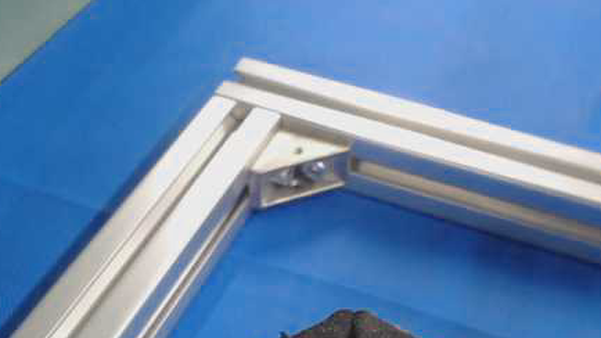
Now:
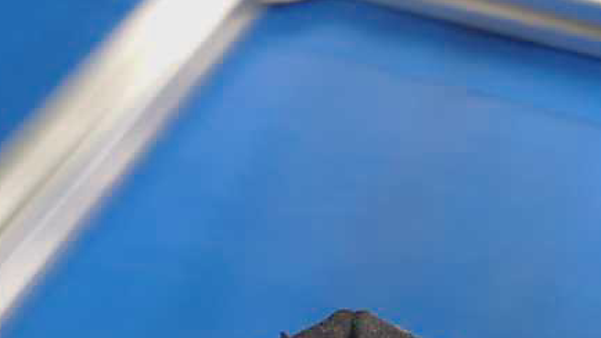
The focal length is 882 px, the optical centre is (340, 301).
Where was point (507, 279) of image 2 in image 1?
out of view
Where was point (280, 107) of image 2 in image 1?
out of view
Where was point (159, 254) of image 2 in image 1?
out of view
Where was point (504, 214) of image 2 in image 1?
out of view
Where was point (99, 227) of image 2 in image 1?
out of view
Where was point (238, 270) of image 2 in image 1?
out of view
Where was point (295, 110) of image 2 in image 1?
out of view
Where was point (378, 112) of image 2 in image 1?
out of view
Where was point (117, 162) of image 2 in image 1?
out of view
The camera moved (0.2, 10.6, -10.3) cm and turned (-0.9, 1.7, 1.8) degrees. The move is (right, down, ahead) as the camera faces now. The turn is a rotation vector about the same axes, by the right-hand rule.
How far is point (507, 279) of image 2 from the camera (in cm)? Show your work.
In image 1: out of view, so can't triangulate
Depth ~ 32.7 cm
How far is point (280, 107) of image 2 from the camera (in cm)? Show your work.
In image 1: out of view, so can't triangulate
Depth ~ 38.4 cm
